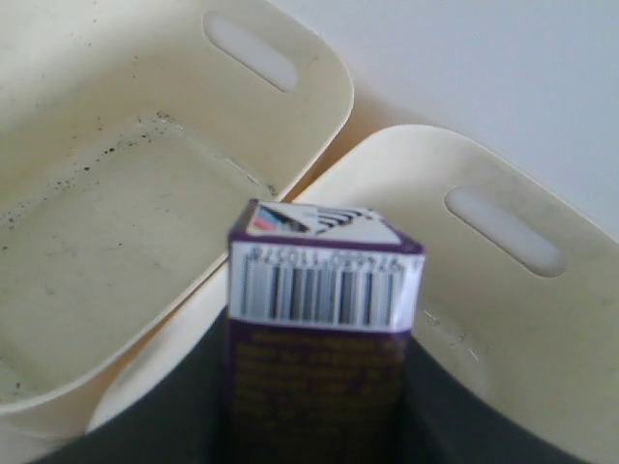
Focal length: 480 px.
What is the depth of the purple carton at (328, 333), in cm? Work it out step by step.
Actual size ≈ 3.0 cm
Edges: (227, 331), (409, 335)
Size in pixels = sqrt((409 - 227)^2 + (335 - 331)^2) = 182 px
Depth = focal length * actual size / size in pixels = 480 * 3.0 / 182 = 7.9 cm
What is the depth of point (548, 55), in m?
0.217
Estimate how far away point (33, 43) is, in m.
0.275
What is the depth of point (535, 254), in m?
0.275
